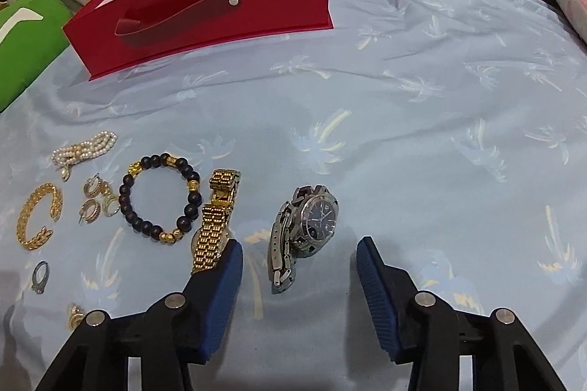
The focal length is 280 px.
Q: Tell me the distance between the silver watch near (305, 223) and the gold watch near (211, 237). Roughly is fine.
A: Roughly 0.05m
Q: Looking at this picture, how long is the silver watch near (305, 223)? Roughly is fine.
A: Roughly 0.04m
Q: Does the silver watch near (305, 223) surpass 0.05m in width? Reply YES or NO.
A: NO
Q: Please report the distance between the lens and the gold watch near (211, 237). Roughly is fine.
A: Roughly 0.13m
